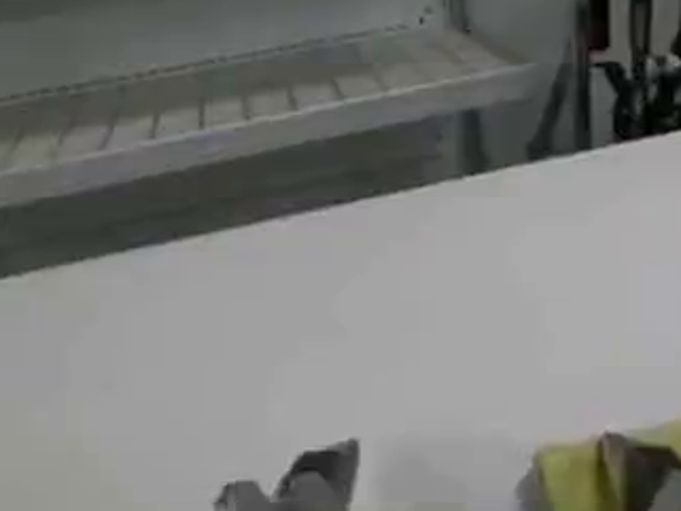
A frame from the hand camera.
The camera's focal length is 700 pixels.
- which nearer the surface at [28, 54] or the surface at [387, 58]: the surface at [387, 58]
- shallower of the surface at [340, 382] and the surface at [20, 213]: the surface at [340, 382]
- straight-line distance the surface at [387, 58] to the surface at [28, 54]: 55.8 centimeters
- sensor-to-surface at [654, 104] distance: 101.5 centimeters
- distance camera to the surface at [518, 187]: 38.1 centimeters
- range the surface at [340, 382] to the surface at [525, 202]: 15.9 centimeters
